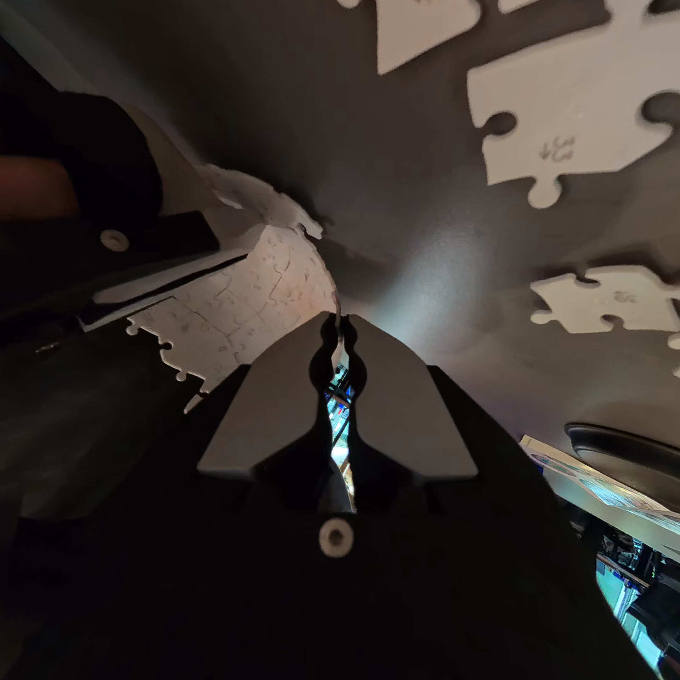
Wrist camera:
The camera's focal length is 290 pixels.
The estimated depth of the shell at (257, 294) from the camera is 18 cm.
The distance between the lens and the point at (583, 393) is 14 cm.
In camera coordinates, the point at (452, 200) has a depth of 8 cm.
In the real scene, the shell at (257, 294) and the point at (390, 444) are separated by 14 cm, point to point.
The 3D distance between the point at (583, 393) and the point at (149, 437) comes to 42 cm.
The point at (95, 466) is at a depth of 30 cm.
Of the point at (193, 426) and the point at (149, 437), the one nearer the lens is the point at (193, 426).
